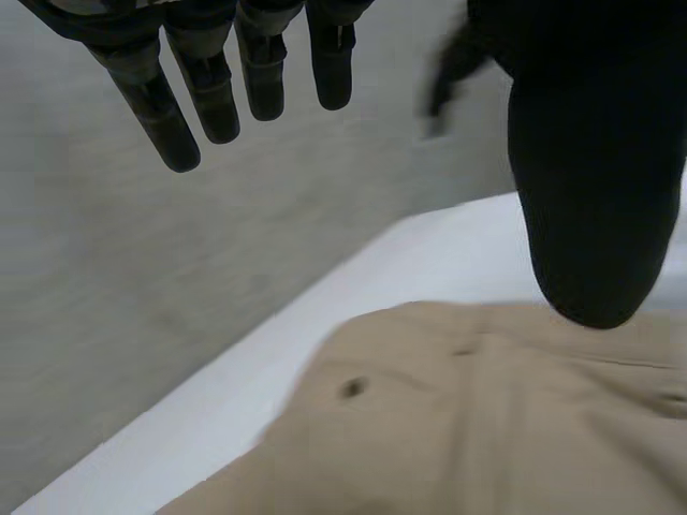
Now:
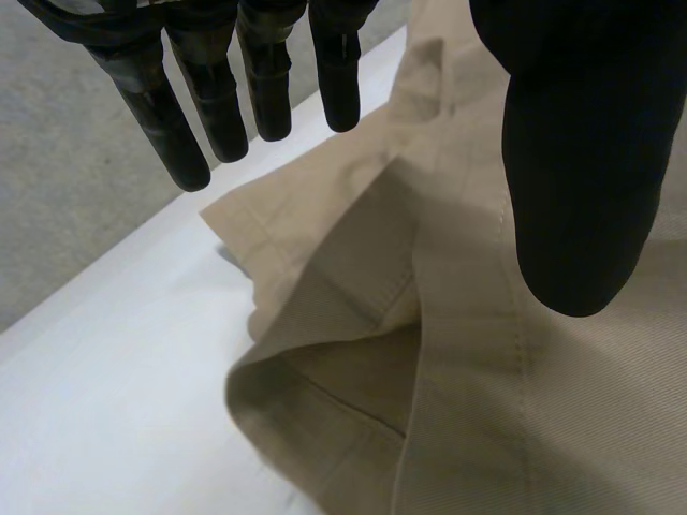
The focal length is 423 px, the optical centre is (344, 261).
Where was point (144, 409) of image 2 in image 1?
out of view
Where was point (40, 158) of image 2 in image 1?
out of view
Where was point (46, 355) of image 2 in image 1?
out of view
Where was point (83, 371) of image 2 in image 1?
out of view
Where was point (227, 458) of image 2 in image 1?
out of view
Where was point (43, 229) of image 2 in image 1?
out of view
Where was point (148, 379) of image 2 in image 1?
out of view
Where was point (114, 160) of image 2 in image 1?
[20, 422]
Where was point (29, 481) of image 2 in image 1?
out of view
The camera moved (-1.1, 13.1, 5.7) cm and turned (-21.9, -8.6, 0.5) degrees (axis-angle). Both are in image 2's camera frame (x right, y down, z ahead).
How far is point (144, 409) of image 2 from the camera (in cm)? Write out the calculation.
Match in image 1: out of view, so can't triangulate
Estimated depth ≈ 24.8 cm
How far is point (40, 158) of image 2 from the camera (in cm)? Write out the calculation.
Match in image 1: out of view, so can't triangulate
Estimated depth ≈ 56.4 cm
